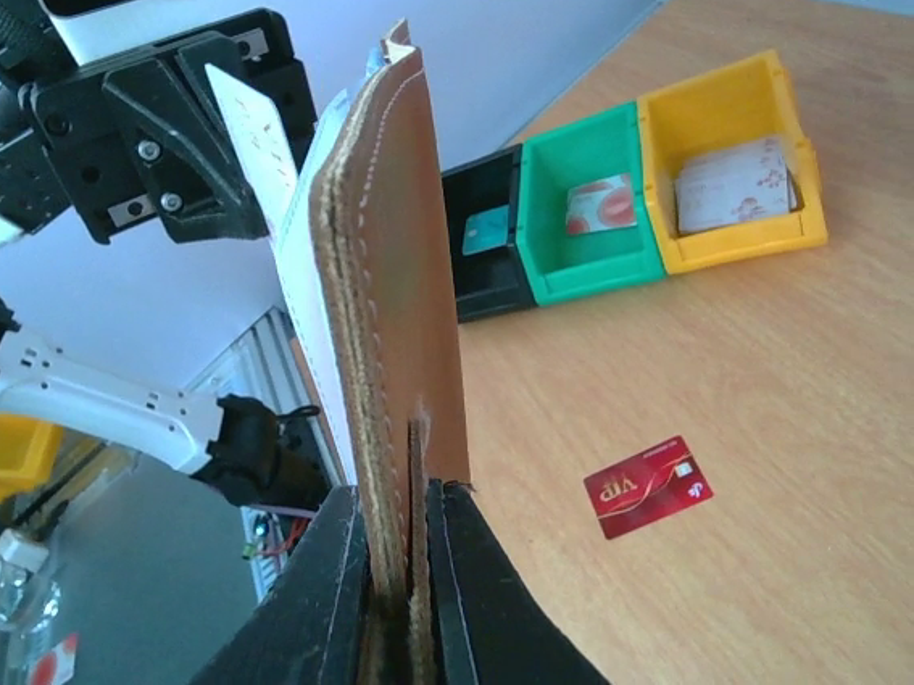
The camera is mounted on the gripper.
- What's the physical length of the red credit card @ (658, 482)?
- 8.4 centimeters
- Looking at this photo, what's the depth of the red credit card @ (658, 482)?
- 48.0 centimeters
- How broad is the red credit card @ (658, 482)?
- 5.0 centimeters
